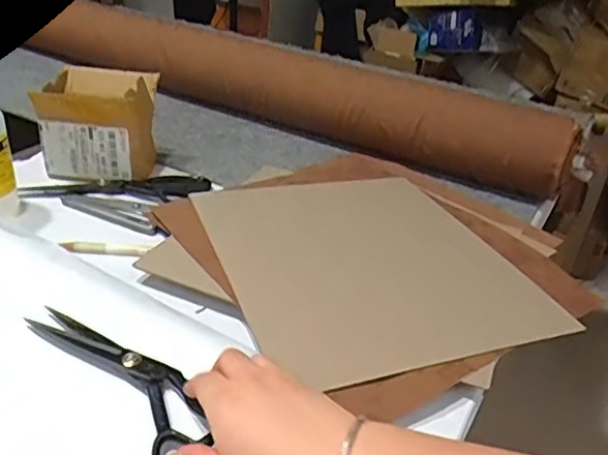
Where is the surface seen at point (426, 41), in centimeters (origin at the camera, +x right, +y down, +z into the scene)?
(44.0, -66.7, 216.1)

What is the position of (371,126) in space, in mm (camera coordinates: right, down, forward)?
(100, -149, 890)

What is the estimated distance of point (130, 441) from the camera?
443mm

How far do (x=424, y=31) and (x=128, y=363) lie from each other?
6.321 feet

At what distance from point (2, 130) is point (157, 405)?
0.387 m

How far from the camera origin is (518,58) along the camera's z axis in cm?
215.4

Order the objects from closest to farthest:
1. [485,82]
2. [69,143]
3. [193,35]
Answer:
[69,143] → [193,35] → [485,82]

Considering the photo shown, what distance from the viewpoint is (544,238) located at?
0.738 m

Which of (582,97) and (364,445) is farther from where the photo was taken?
(582,97)

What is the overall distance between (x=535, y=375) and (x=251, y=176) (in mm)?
962

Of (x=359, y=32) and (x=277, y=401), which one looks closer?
(x=277, y=401)

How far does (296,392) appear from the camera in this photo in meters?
0.400

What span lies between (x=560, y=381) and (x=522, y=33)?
1239 mm

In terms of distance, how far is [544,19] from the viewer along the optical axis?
81.36 inches

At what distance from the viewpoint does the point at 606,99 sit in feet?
6.762

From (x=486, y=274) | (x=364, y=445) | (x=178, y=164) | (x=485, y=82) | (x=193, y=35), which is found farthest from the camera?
(x=485, y=82)

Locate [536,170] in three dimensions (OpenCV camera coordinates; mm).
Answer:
(318, -79, 824)

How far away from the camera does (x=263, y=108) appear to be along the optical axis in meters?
1.003

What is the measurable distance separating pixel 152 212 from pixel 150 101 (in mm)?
185

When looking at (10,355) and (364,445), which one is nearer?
(364,445)

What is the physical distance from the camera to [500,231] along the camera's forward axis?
2.436 feet

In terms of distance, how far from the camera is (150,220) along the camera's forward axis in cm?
70.1

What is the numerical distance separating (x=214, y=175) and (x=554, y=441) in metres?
1.075
